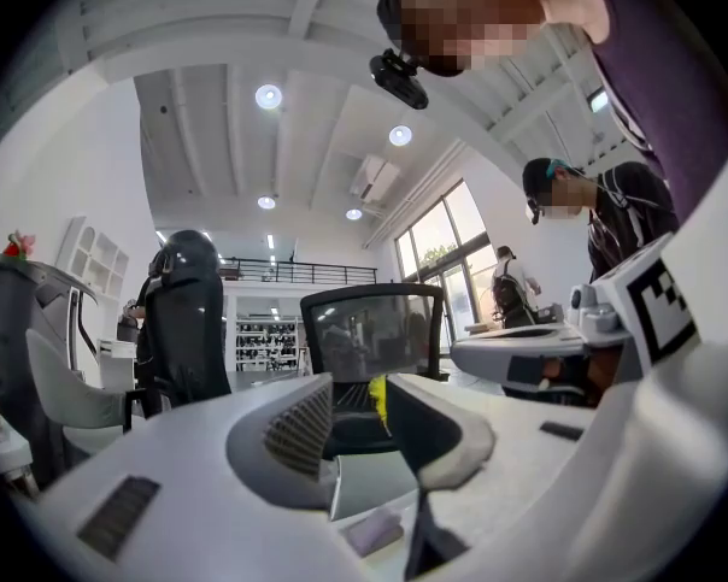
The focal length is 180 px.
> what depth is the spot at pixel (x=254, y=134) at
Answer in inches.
approx. 131.8 in
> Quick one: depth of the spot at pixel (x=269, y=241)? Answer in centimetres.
approx. 553.9 cm
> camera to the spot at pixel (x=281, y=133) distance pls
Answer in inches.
approx. 133.7 in
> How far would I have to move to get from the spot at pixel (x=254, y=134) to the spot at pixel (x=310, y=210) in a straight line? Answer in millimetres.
approx. 3035 mm
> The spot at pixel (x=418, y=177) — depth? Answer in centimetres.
approx. 452.8 cm
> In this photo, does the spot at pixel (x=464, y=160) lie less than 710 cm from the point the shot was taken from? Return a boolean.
true
